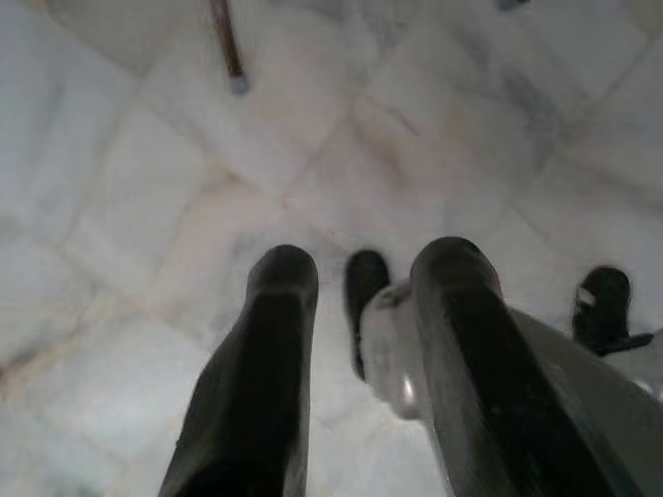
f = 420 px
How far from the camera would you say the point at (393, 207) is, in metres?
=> 0.598 metres
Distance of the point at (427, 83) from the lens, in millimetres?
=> 583 millimetres
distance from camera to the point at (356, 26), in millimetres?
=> 581 millimetres
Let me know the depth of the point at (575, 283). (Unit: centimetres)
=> 59.7 centimetres
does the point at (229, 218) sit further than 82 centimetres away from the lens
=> no
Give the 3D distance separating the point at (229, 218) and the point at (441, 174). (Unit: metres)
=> 0.307 metres
